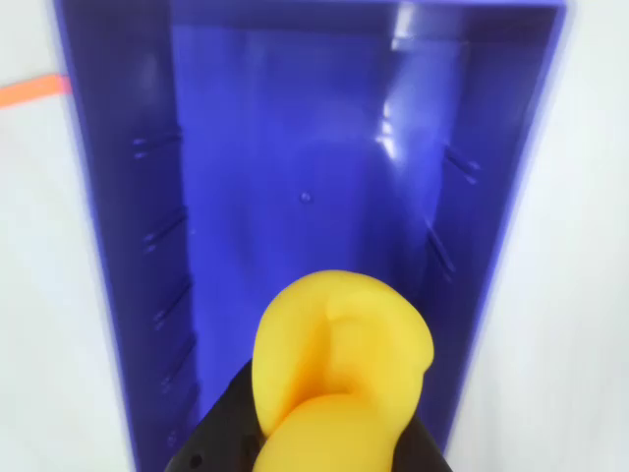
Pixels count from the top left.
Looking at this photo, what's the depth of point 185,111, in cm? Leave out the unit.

14.8

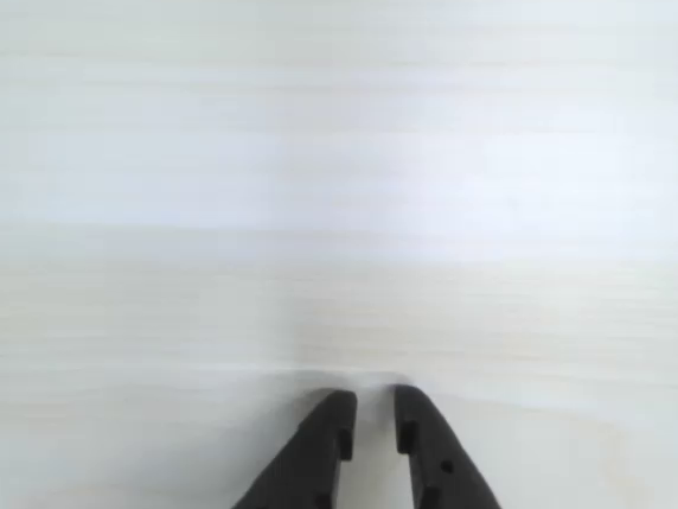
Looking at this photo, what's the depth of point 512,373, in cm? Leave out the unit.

12.8

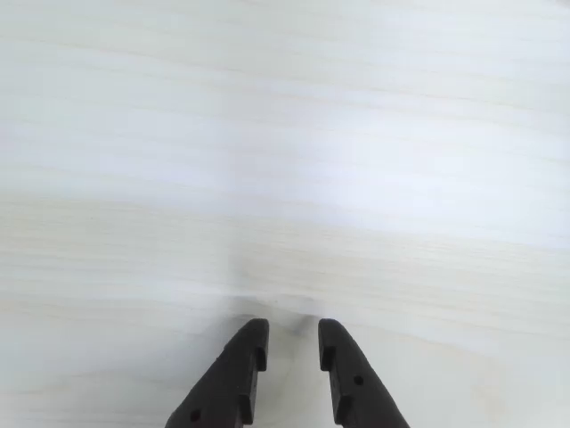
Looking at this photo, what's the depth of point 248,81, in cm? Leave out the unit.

11.5

